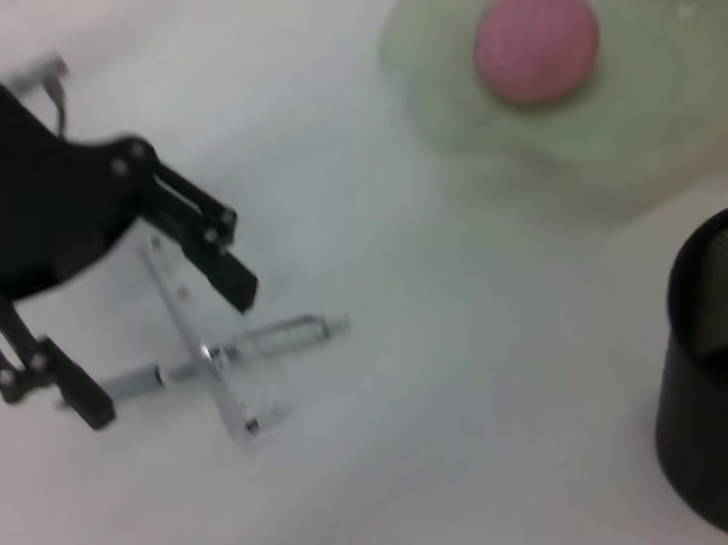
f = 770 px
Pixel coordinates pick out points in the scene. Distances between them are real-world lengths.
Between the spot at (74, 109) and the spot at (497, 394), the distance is 36.2 centimeters.
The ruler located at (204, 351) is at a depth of 37.4 centimeters.
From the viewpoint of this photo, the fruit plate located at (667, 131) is 39.1 centimeters away.
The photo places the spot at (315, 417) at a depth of 34.7 centimeters.
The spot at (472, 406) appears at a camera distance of 33.2 centimeters.
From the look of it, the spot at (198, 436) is 35.5 centimeters from the camera.
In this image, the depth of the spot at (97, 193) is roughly 27.1 centimeters.
